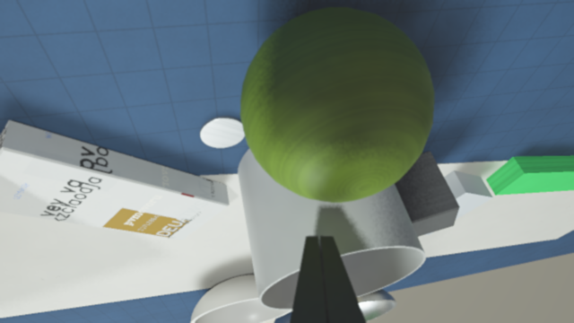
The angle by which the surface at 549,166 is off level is 90 deg.
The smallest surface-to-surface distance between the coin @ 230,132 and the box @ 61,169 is 2.6 cm.
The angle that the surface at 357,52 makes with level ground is 77 deg.
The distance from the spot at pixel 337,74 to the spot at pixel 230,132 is 9.0 cm.
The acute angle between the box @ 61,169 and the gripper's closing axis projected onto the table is 46 deg.
